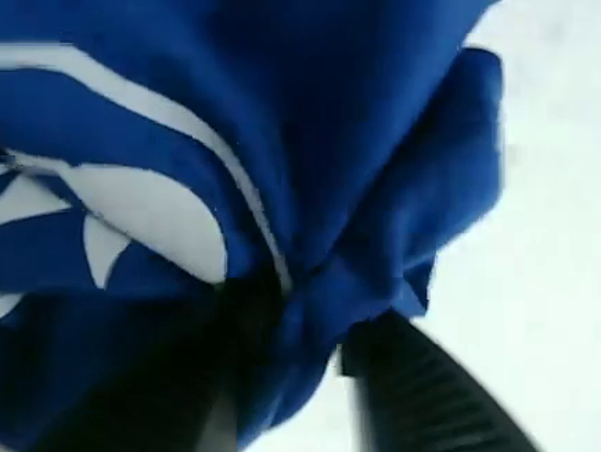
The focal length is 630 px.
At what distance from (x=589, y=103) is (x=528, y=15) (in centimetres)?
2.6

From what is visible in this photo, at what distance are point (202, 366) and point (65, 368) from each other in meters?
0.041

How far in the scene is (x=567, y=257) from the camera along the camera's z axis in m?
0.162

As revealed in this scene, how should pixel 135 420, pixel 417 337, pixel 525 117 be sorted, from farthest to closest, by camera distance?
1. pixel 525 117
2. pixel 417 337
3. pixel 135 420

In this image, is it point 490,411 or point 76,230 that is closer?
point 490,411

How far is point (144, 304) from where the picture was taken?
5.23 inches

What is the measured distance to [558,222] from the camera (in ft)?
0.522

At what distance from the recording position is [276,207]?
13.4cm

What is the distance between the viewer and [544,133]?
6.00 inches

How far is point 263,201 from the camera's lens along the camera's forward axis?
0.133 metres

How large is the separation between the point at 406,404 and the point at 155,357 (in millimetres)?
43

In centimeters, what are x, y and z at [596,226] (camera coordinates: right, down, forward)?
(7.5, 0.0, 16.0)

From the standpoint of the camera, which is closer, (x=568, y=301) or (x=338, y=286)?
(x=338, y=286)

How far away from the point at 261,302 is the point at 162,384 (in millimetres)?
32

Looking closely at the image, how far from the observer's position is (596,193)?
0.518 ft

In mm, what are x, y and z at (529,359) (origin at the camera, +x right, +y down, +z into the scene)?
(61, 35, 169)

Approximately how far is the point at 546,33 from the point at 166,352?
110mm

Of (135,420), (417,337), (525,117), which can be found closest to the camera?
(135,420)

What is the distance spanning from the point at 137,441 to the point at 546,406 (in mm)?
125

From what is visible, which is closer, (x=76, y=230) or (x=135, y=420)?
(x=135, y=420)

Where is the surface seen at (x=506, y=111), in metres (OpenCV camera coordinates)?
(0.049, -0.027, 0.150)

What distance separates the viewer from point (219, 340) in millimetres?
115

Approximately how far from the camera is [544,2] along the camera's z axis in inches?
5.65
